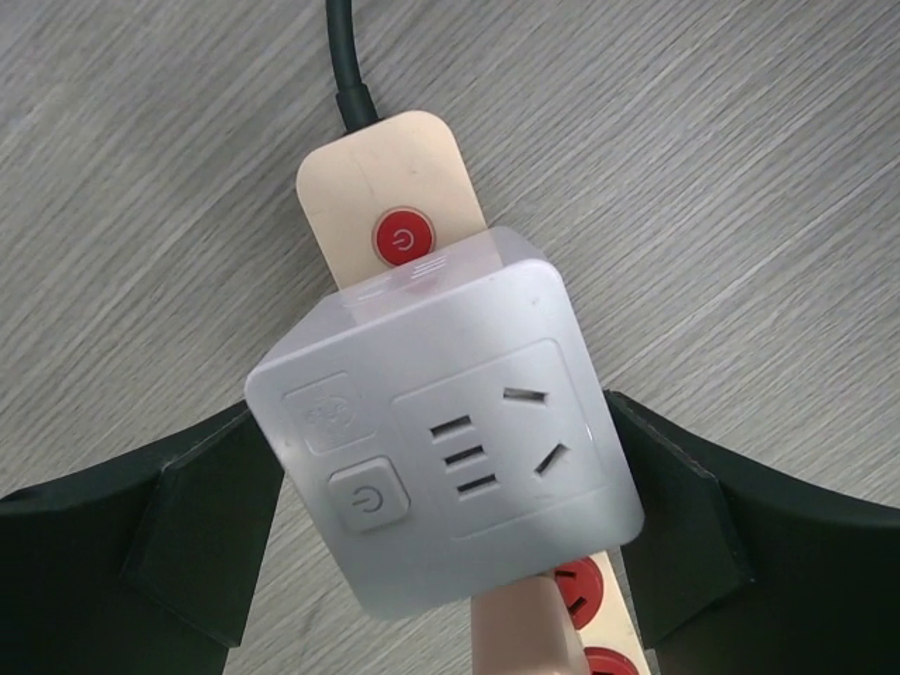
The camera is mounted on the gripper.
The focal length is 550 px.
If the plug at column 445, row 452 were picked up and set down right beside the beige power strip at column 369, row 176, would it have moved mostly away from the camera or toward the camera?
A. toward the camera B. away from the camera
Answer: B.
If a fog effect that thickens with distance were added to this image, which of the beige power strip at column 369, row 176 or the plug at column 445, row 452 would stay more clearly visible?
A. the plug B. the beige power strip
Answer: A.
